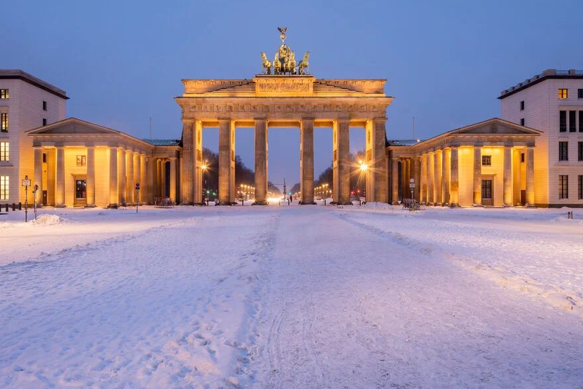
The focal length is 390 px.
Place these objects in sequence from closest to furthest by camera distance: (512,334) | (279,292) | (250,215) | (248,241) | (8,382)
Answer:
(8,382), (512,334), (279,292), (248,241), (250,215)

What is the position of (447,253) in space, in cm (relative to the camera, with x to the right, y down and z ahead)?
(487, 183, 1222)

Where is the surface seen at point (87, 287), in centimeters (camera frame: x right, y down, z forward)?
(-437, 199, 818)

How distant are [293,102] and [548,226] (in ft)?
136

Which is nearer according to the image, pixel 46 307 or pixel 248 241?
pixel 46 307

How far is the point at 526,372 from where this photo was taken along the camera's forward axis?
437 cm

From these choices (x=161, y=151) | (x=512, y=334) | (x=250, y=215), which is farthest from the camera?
(x=161, y=151)

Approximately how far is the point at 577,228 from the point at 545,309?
20.2m

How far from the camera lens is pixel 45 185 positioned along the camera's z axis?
5459 centimetres

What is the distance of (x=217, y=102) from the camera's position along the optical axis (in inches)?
2306

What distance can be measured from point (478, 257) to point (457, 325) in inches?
267

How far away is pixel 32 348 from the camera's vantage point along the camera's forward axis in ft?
16.2

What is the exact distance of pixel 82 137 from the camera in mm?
51250

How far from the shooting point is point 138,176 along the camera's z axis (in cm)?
6028

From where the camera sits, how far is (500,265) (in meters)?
10.5

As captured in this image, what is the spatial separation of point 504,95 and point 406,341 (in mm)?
68698

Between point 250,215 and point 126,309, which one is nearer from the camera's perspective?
point 126,309

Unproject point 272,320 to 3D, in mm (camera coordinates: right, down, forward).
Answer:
(-317, 2026, 6213)

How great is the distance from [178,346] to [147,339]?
58 cm

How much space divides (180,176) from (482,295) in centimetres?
6483

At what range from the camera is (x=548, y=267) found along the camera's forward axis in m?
10.3

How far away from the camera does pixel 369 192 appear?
61620mm

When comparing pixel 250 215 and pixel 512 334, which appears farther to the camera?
pixel 250 215
